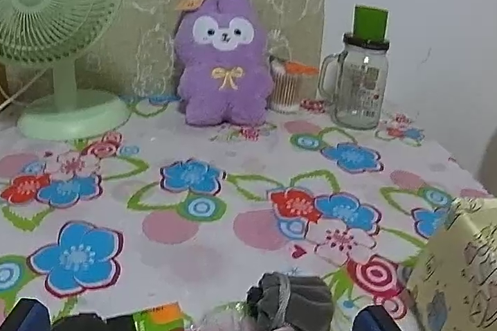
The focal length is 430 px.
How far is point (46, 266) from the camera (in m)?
0.340
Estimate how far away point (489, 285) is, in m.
0.198
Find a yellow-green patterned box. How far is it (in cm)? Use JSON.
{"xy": [492, 314], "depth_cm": 19.0}
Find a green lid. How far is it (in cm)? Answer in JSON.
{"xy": [370, 23], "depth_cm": 54.7}
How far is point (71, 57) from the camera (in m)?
0.499
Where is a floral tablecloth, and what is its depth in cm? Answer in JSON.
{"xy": [124, 230], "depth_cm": 38.8}
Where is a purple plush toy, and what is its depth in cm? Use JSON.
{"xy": [225, 57], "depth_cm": 58.2}
